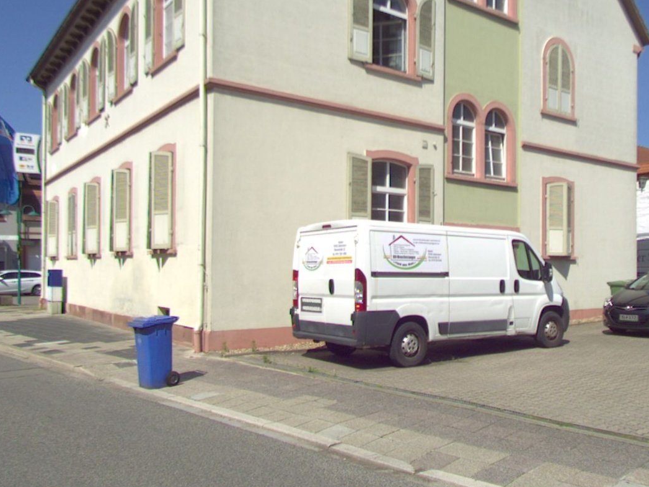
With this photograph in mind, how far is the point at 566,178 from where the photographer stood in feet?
53.1

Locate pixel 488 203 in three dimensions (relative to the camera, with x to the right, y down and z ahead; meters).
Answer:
(3.95, -0.92, 14.57)

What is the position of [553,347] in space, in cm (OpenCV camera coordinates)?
(423, 186, 1103)

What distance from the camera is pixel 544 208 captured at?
15.6 meters

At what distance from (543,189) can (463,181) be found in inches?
115

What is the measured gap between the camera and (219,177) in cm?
1084

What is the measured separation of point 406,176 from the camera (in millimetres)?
13280

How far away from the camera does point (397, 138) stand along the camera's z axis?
42.8ft

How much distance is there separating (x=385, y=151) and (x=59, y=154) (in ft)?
43.9

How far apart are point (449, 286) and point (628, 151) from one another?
11296mm

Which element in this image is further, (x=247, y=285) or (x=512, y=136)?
(x=512, y=136)

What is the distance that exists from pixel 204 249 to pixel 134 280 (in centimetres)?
406

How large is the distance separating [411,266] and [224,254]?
11.2ft

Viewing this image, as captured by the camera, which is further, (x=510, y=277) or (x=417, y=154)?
(x=417, y=154)

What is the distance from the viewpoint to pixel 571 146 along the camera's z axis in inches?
641

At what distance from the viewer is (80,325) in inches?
694

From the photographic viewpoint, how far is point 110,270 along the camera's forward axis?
1604 cm

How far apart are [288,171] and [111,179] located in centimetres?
557

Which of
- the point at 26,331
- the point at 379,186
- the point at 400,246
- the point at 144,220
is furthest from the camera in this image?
the point at 26,331

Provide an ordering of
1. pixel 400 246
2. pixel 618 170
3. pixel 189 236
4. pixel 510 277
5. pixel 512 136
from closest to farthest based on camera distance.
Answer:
pixel 400 246, pixel 510 277, pixel 189 236, pixel 512 136, pixel 618 170

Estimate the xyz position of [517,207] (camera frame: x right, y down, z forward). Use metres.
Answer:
(4.86, -0.89, 15.13)

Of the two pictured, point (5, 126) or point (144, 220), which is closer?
point (144, 220)

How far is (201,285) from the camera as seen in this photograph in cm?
1083
